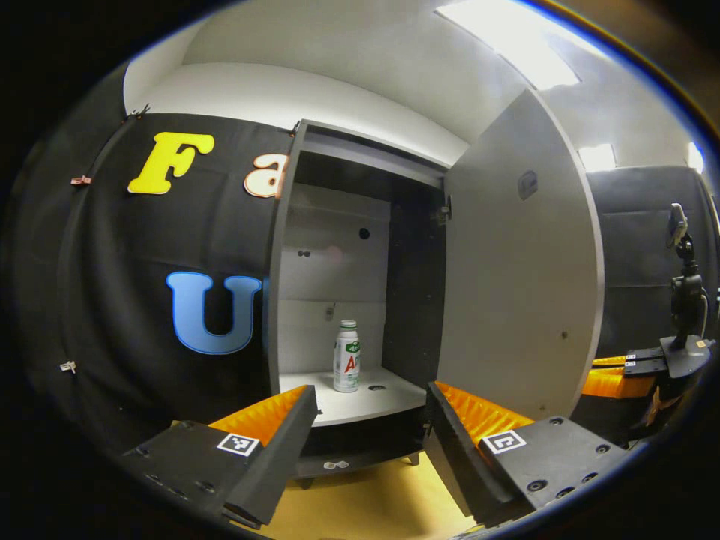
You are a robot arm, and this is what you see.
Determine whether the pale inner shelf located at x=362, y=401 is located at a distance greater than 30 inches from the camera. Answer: No.
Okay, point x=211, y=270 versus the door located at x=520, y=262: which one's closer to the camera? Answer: The closer one is the door located at x=520, y=262.
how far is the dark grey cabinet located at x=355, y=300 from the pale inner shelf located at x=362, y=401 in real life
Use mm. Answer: Approximately 341 millimeters.
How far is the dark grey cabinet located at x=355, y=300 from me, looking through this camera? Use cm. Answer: Roughly 72.1 centimeters from the viewpoint.
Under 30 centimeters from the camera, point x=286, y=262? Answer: No.
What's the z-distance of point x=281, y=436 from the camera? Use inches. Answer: 3.1 inches.
